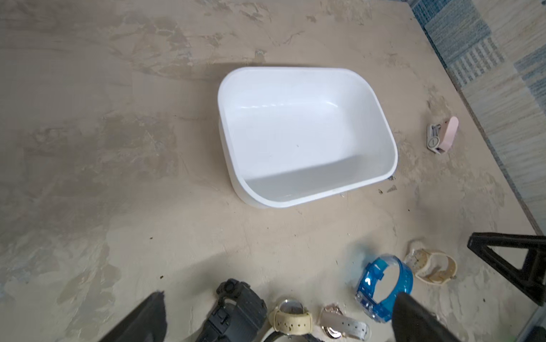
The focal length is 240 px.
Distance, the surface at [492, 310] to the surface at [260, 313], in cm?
42.0 centimeters.
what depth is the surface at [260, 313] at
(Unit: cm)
21.8 centimeters.
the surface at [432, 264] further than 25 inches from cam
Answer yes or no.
No.
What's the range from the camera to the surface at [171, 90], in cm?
31.6 centimeters.
